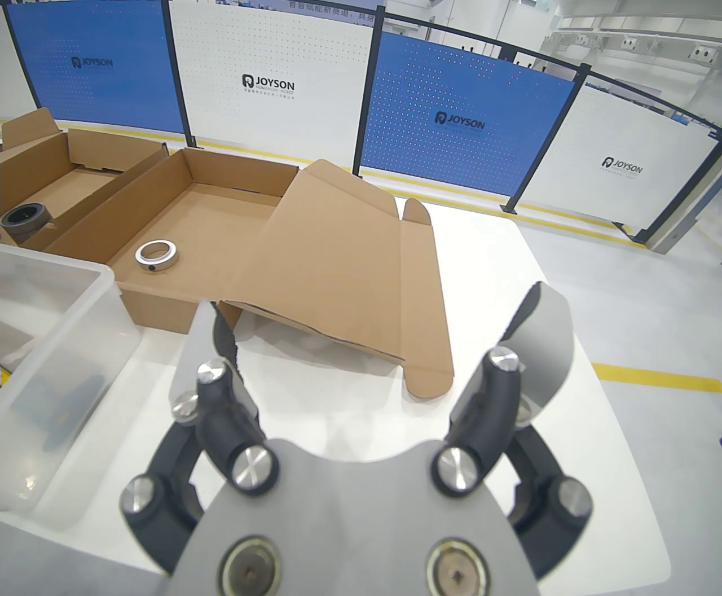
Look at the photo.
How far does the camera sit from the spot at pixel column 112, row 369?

24.6 centimeters

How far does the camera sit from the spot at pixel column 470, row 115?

202.4 centimeters

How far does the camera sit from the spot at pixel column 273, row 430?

24.7 centimeters

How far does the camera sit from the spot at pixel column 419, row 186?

247.4 centimeters

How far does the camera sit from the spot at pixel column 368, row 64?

185.5 centimeters

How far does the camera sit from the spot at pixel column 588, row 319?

158.8 centimeters

